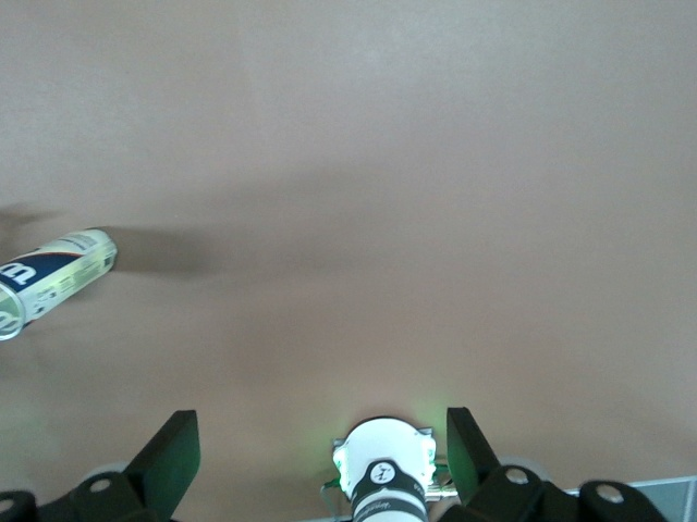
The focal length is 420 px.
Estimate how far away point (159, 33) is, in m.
0.540
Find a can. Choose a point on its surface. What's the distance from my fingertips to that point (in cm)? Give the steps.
Where the fingertips would meet: at (323, 415), depth: about 16.4 cm
Can: at (45, 276), depth: about 49.9 cm
Ahead = object depth - fingertip depth = 49.9 - 16.4 = 33.5 cm
Right of the fingertips: about -35.5 cm
Down from the fingertips: about -4.3 cm
Total distance = sqrt(ahead^2 + right^2 + down^2) = sqrt(33.5^2 + (-35.5)^2 + (-4.3)^2) = 49.0 cm
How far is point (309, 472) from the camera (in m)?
0.805
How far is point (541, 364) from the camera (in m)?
0.714
